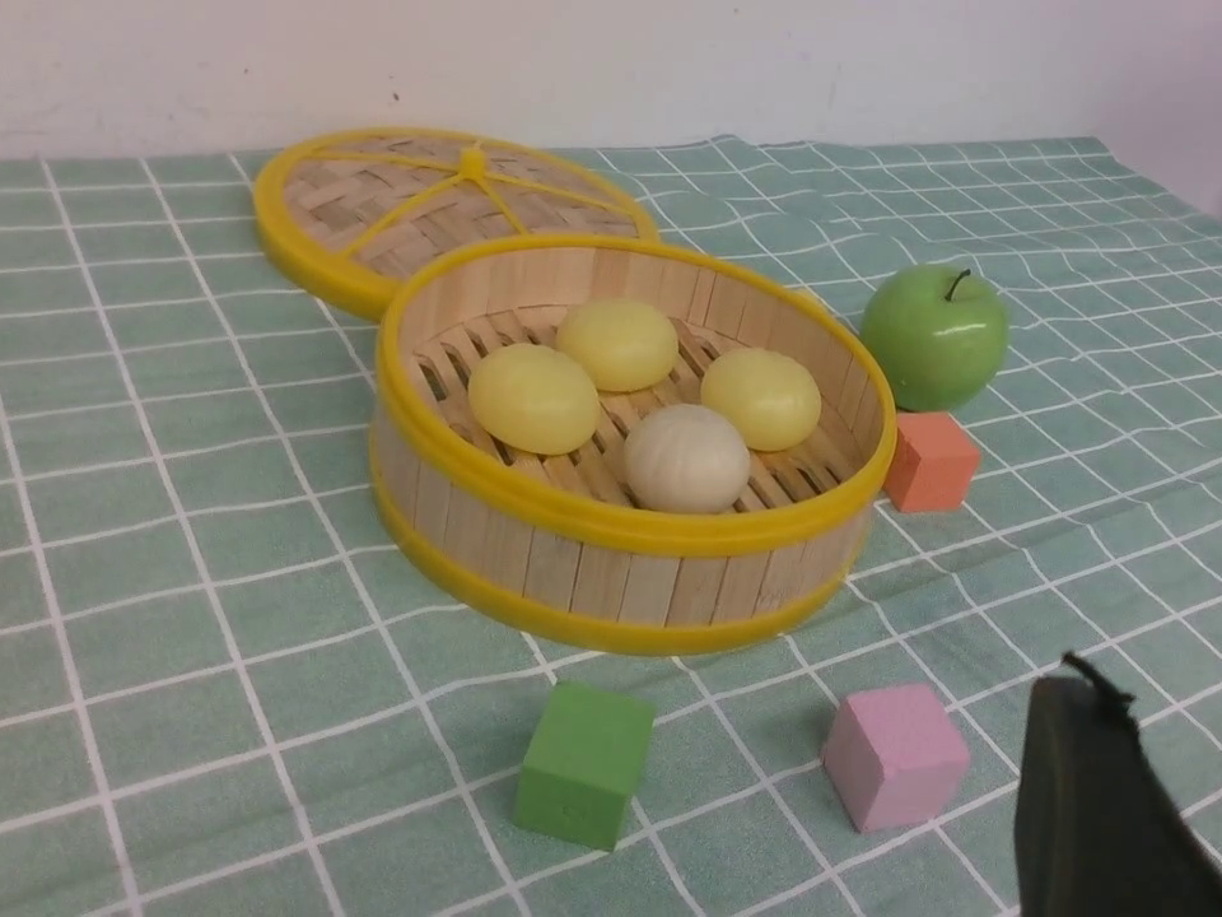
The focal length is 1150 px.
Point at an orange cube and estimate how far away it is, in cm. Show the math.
Location: (938, 456)
Opposite edges: (932, 413), (932, 510)
Size in the image = 510 - 413 = 97 px
Real size ~ 4.7 cm
Depth = focal length * real size / size in the image = 1150 * 4.7 / 97 = 55.7 cm
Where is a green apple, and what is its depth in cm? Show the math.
Location: (933, 335)
Opposite edges: (904, 269), (973, 396)
Size in the image = sqrt((973 - 904)**2 + (396 - 269)**2) = 145 px
Real size ~ 8.0 cm
Depth = focal length * real size / size in the image = 1150 * 8.0 / 145 = 63.4 cm
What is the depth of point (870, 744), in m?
0.383
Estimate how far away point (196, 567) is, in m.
0.413
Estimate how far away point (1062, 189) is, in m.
1.045
